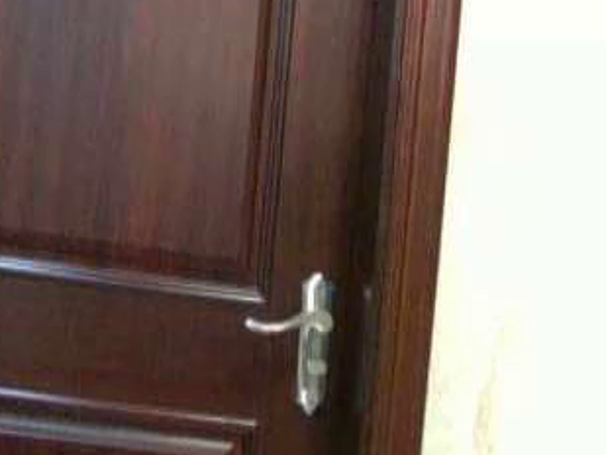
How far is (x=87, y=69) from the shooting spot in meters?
0.85

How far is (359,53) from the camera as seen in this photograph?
3.046 ft

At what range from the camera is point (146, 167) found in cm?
86.3

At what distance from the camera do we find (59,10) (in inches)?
33.35

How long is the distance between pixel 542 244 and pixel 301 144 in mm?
324

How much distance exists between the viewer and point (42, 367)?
2.691 feet

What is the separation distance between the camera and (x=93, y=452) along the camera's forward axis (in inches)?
32.69

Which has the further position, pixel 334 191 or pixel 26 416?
pixel 334 191

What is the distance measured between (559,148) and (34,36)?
694 millimetres

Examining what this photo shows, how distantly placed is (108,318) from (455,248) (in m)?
0.46

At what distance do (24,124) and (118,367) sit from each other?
10.97 inches

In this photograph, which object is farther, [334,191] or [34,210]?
[334,191]

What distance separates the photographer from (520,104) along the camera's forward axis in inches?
34.46

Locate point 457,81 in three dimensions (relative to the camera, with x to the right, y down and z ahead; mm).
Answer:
(189, -135, 859)

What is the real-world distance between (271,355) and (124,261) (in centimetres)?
22.5

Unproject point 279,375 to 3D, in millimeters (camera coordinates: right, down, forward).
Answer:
(-34, 154, 887)

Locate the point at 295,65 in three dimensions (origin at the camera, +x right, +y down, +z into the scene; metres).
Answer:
(-0.014, -0.166, 0.910)

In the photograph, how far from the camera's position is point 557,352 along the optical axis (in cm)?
87.2

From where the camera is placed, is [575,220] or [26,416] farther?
[575,220]

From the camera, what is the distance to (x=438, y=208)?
2.684 ft

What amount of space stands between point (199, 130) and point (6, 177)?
266 millimetres
